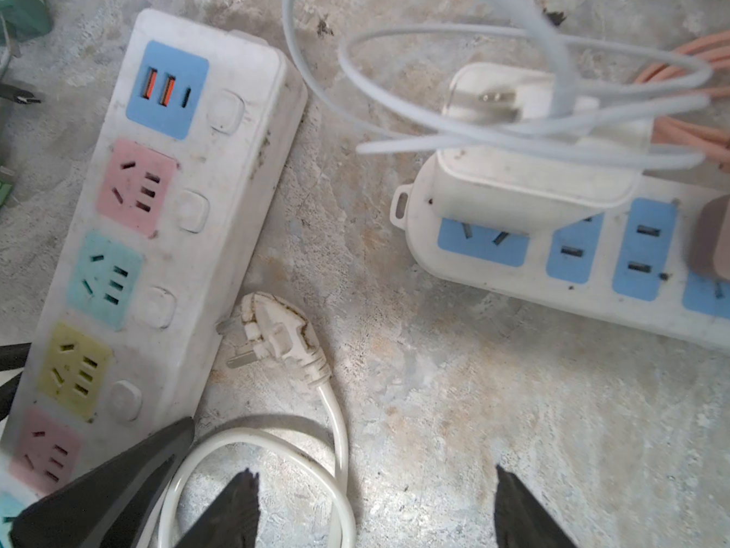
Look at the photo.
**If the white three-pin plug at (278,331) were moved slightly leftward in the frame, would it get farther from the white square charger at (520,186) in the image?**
yes

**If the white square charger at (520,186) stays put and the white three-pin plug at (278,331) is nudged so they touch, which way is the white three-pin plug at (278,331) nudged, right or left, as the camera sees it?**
right

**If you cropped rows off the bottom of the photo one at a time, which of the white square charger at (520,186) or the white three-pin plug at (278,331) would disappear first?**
the white three-pin plug

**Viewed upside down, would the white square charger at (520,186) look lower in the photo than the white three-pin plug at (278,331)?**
yes

